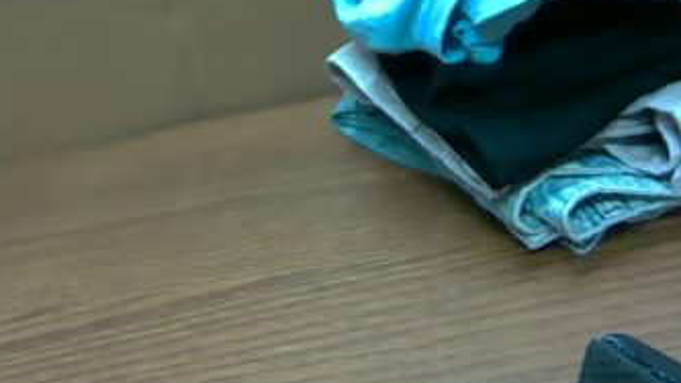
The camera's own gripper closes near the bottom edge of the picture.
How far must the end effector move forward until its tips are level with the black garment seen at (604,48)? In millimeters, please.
Around 246 mm
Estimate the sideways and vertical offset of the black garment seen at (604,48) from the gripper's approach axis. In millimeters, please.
Right: 167 mm / down: 31 mm
